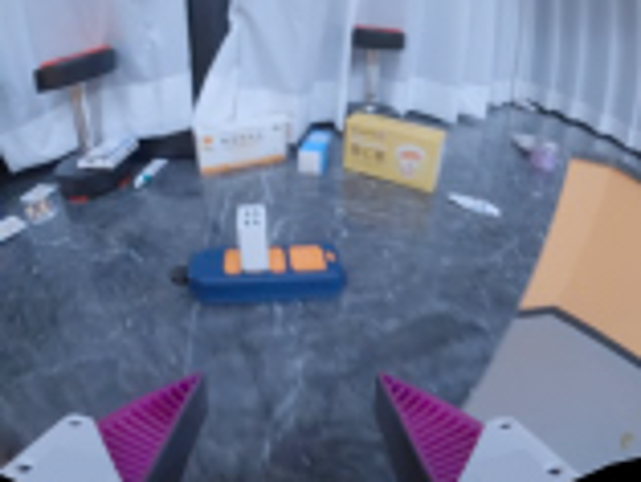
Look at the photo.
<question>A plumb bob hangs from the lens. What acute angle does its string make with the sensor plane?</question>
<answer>35 deg.</answer>
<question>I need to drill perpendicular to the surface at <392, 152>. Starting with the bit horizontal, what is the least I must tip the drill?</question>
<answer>2 deg.</answer>
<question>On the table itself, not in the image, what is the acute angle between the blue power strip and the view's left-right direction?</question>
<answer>8 deg.</answer>
